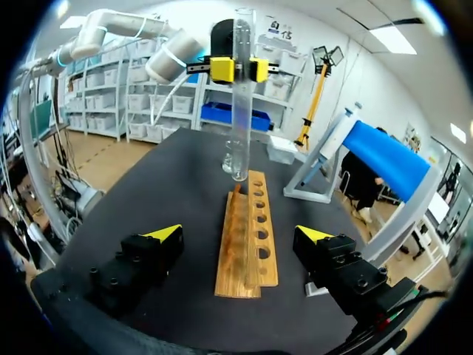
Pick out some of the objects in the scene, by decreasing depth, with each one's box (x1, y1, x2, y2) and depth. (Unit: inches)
white storage bin: [146, 125, 163, 143]; 75.1 in
white storage bin: [161, 126, 179, 140]; 74.1 in
white storage bin: [129, 122, 147, 138]; 73.9 in
white storage bin: [172, 95, 193, 114]; 70.4 in
blue plastic bin: [201, 101, 270, 132]; 68.2 in
white storage bin: [128, 94, 149, 111]; 65.8 in
blue plastic bin: [187, 74, 199, 84]; 63.4 in
white storage bin: [264, 75, 290, 101]; 62.5 in
white storage bin: [279, 50, 304, 75]; 56.3 in
white storage bin: [129, 66, 149, 82]; 56.1 in
white storage bin: [256, 44, 281, 64]; 55.8 in
white storage bin: [267, 136, 298, 165]; 23.2 in

